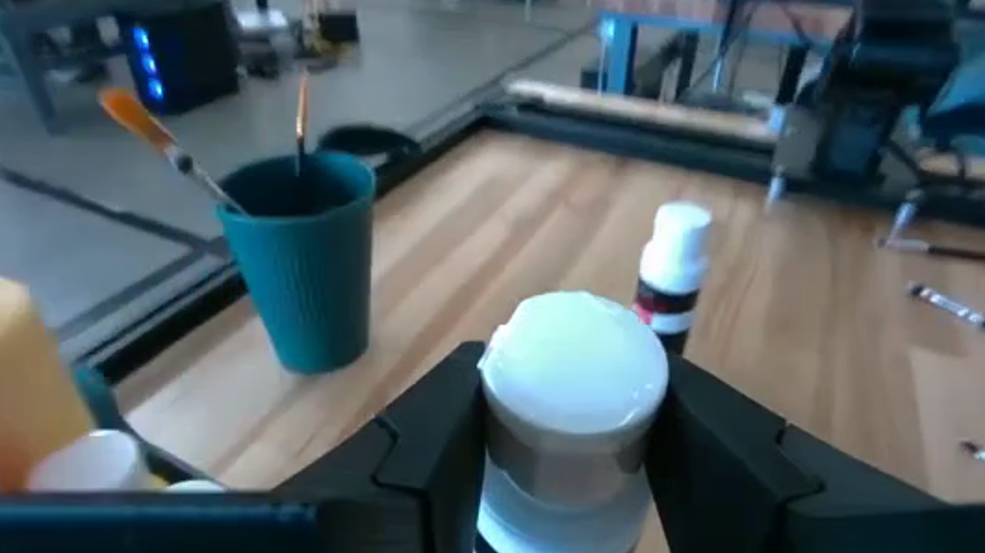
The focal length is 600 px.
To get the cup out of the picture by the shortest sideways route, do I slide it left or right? left
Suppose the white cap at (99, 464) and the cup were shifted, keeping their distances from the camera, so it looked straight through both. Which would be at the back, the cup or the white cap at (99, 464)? the cup
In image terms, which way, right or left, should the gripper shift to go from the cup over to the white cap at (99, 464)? left
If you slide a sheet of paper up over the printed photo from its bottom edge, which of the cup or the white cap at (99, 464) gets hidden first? the white cap
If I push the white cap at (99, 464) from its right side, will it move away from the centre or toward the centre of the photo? away from the centre
